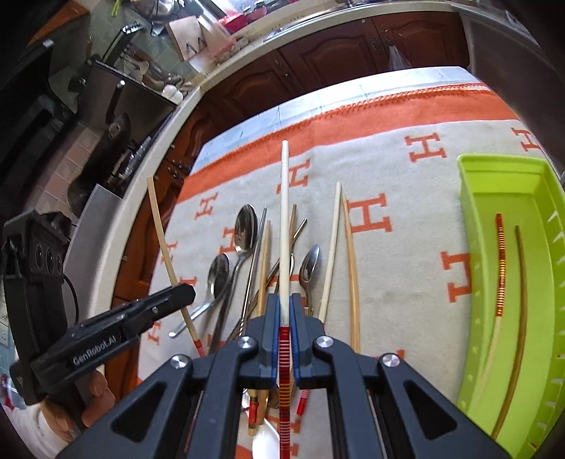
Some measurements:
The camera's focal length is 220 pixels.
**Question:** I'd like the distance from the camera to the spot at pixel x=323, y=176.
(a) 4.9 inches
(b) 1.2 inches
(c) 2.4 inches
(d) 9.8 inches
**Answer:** (d)

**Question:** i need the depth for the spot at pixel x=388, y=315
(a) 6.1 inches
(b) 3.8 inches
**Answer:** (a)

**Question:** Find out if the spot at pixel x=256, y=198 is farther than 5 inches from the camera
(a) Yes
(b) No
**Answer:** (a)

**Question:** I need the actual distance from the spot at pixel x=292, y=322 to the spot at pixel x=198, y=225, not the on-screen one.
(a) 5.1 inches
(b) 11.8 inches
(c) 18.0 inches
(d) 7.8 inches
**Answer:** (b)

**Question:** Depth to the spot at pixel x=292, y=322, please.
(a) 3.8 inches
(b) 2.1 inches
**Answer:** (a)

